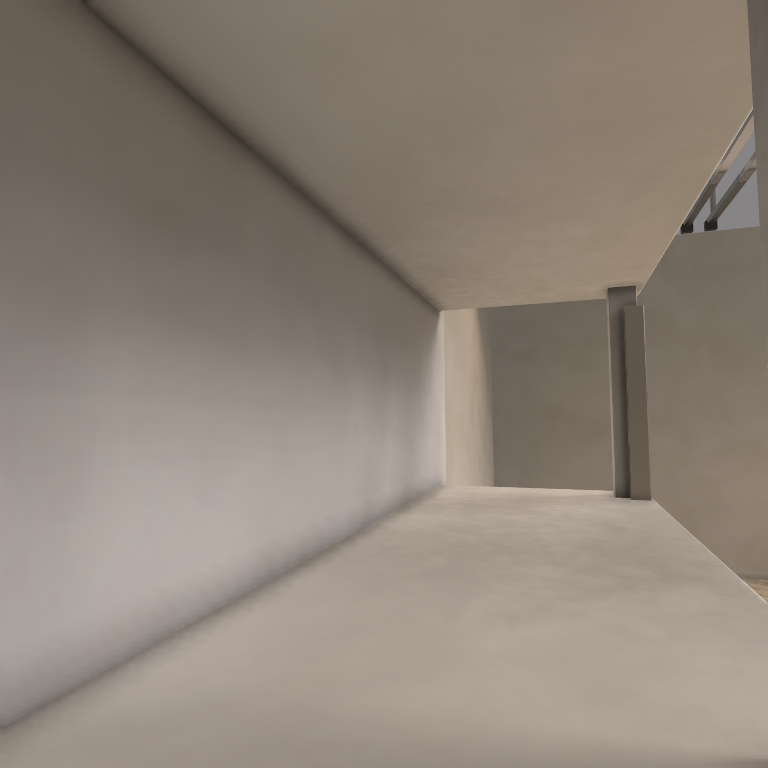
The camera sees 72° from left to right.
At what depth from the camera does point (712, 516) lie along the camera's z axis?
3.842m

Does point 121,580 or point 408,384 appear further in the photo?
point 408,384

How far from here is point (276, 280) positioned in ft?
2.025

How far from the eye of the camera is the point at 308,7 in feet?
1.245

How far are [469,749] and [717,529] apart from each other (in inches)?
171.55

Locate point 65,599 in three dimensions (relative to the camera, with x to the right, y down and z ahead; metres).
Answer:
(-0.210, 0.142, 0.347)

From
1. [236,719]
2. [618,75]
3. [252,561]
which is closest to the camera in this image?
[236,719]

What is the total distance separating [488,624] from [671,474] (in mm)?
4084

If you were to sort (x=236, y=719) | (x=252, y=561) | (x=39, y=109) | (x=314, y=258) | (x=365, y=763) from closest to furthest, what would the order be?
(x=365, y=763), (x=236, y=719), (x=39, y=109), (x=252, y=561), (x=314, y=258)

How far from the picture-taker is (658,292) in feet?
13.282

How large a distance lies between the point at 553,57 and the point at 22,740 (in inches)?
23.51

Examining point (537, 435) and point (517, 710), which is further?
point (537, 435)

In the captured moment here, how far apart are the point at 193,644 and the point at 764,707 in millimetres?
397

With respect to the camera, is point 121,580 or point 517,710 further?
point 121,580

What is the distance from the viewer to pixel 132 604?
40.0 centimetres

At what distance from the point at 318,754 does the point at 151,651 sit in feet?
0.631

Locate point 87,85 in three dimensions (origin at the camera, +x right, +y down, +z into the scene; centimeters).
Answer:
(-21.1, -21.3, 37.4)

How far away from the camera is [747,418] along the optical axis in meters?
3.809

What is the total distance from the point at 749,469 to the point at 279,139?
4327mm

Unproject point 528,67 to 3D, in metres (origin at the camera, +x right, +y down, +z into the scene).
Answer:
(0.123, -0.269, 0.446)

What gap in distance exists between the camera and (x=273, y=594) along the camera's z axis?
536 mm

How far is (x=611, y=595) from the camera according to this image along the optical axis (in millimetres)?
527

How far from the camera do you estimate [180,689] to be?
0.348 meters
